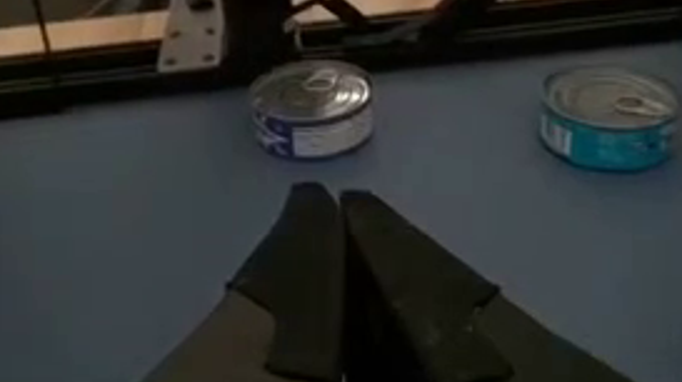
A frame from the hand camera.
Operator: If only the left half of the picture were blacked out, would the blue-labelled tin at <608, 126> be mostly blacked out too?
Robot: no
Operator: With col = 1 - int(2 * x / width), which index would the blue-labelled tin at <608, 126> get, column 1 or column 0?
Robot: column 0
